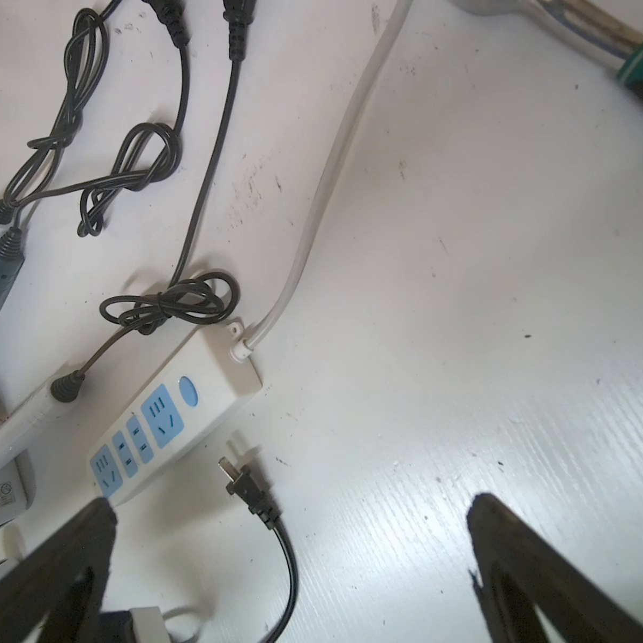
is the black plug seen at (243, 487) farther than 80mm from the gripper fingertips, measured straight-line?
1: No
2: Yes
2

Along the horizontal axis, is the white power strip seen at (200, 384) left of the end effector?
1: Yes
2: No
1

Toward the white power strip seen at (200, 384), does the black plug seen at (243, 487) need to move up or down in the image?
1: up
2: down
1

